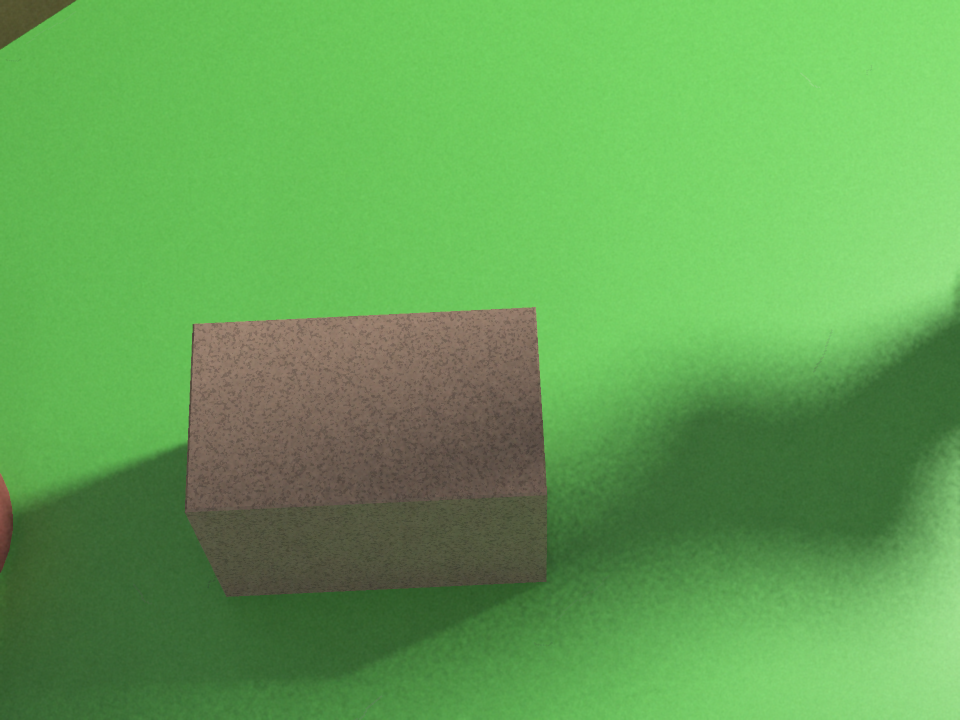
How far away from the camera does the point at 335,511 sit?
56.5cm

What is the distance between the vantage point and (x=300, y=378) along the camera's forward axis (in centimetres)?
58.0

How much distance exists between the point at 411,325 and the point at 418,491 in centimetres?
6.1

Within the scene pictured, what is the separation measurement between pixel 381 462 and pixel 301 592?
0.301 ft

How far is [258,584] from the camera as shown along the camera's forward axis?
62.4 centimetres

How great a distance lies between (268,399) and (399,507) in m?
0.058

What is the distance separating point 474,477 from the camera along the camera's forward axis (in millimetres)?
562

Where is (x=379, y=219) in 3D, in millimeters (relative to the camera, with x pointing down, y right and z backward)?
(-58, -41, -707)

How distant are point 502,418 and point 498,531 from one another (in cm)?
4.2

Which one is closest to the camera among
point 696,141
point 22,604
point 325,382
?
point 325,382

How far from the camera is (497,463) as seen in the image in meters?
0.564

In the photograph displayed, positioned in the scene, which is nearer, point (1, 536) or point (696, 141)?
point (1, 536)

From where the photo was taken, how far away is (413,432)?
570 millimetres

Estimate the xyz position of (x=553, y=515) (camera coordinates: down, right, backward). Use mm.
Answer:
(58, 27, -646)

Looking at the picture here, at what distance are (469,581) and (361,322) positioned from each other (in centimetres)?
10.8

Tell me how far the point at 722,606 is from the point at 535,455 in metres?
0.111

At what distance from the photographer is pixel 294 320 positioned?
59.0cm

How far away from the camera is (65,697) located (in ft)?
2.034

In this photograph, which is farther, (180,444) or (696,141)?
(696,141)

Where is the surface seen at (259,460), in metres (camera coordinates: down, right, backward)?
(0.033, -0.072, -0.567)

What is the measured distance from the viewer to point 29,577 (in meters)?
0.641

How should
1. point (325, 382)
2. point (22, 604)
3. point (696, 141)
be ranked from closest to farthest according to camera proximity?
point (325, 382) < point (22, 604) < point (696, 141)
